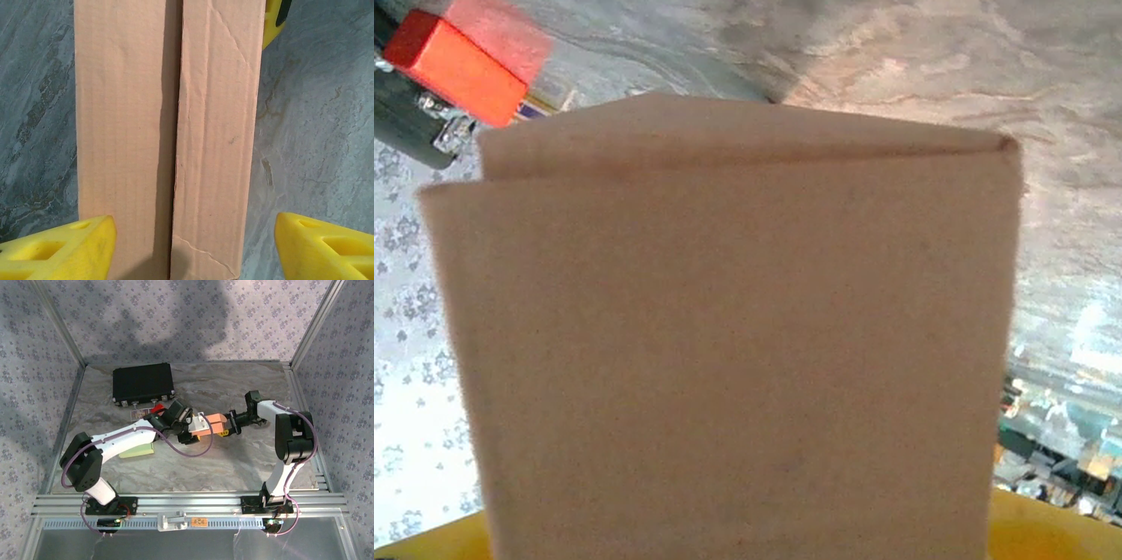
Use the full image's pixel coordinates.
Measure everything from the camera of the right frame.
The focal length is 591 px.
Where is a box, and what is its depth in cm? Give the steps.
Pixel: (744, 391)
Endpoints: (457, 364), (1005, 364)
Apparent size = 1005 − 457 = 548 px
Physical size ≈ 4.6 cm
Depth = focal length × physical size ÷ apparent size = 591 × 4.6 ÷ 548 = 5.0 cm
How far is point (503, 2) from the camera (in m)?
0.214
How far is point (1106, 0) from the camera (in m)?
0.084
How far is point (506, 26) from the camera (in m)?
0.242
